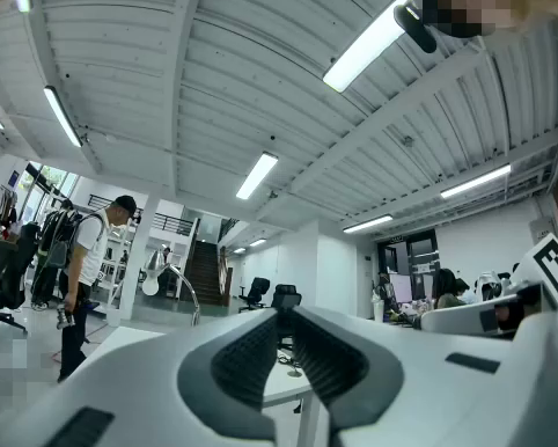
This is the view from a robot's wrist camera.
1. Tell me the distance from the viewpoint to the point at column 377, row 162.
roughly 95.6 inches
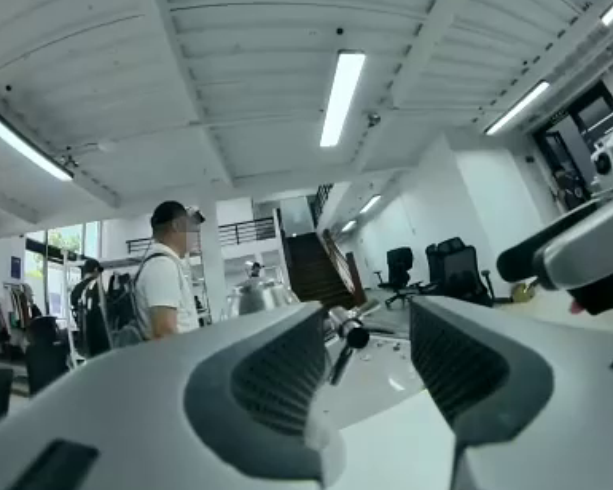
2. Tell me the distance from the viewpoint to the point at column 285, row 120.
roughly 100.9 inches
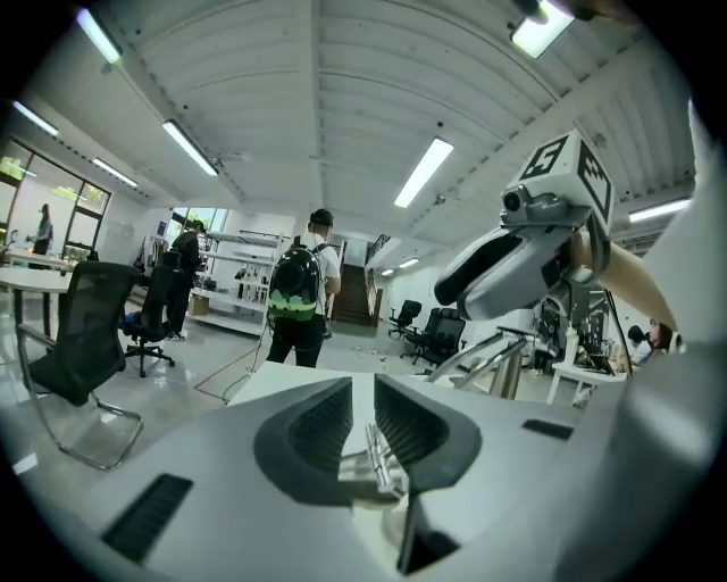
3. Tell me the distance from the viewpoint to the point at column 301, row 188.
roughly 116.0 inches
